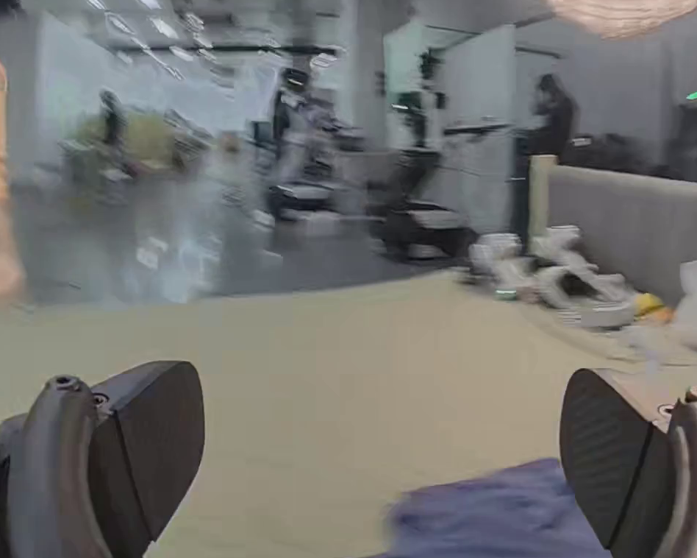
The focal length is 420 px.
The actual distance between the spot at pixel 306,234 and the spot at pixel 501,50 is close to 2.41 m.
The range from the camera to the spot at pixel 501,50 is 2.67 m.
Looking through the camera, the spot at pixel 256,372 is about 0.86 m away.
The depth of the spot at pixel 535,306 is 1.09 m.
